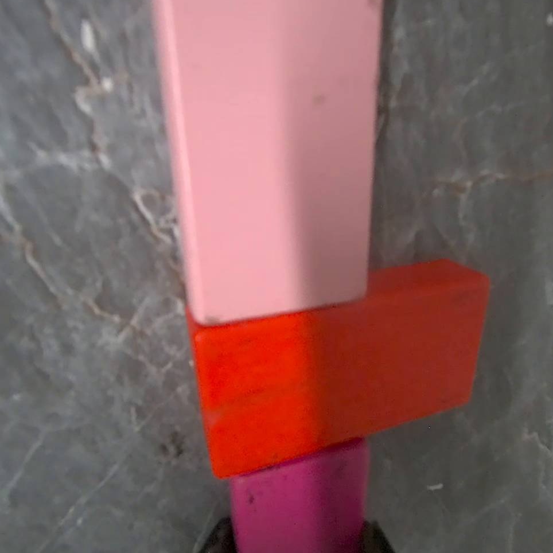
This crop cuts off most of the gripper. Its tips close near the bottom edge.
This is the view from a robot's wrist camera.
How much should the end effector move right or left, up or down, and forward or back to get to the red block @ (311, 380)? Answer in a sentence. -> The fingertips need to go 0.1 centimetres to the right, 4.8 centimetres up and 0.6 centimetres back.
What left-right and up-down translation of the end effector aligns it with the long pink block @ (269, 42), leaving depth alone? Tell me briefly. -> Just 0.5 centimetres to the left and 9.5 centimetres up.
